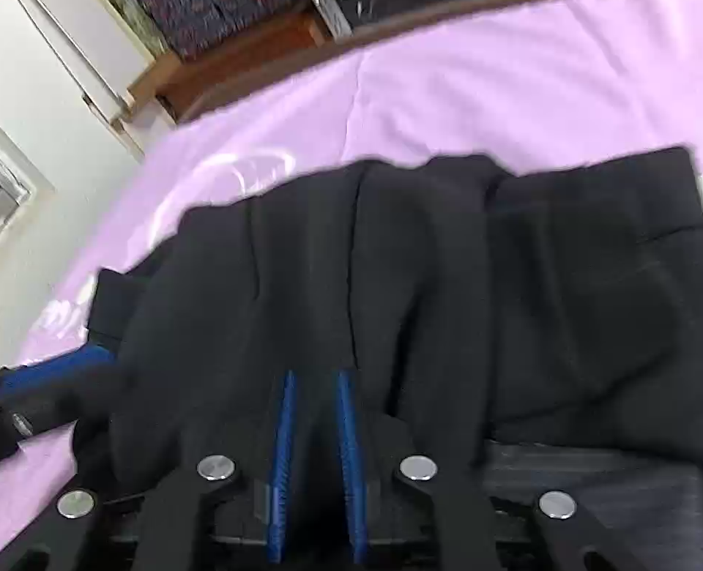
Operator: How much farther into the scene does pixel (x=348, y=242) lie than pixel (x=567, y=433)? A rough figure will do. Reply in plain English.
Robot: Taking pixel (x=567, y=433) as the reference, pixel (x=348, y=242) is farther away by 41 mm.
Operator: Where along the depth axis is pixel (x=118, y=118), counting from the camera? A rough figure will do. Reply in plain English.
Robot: The distance from the camera to pixel (x=118, y=118) is 1210 mm.
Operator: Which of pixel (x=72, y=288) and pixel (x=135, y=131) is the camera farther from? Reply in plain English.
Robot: Of pixel (x=72, y=288) and pixel (x=135, y=131), the one sitting further away is pixel (x=135, y=131).
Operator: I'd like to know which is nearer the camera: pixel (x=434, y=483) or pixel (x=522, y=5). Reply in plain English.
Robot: Of the two, pixel (x=434, y=483) and pixel (x=522, y=5), the one nearest the camera is pixel (x=434, y=483).
